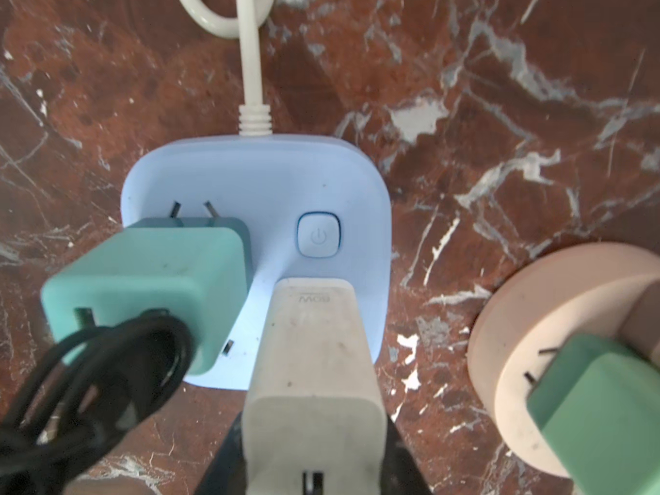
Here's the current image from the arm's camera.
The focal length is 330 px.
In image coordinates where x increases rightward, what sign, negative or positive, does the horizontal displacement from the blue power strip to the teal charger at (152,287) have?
Negative
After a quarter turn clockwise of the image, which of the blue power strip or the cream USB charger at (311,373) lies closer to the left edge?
The cream USB charger
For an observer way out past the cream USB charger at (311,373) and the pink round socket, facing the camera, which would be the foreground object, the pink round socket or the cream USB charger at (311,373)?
The pink round socket
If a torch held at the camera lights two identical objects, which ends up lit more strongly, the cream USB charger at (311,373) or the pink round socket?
The cream USB charger
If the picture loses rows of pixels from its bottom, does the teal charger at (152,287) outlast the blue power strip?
No
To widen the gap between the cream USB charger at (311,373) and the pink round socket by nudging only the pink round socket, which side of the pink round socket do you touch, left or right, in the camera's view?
Left
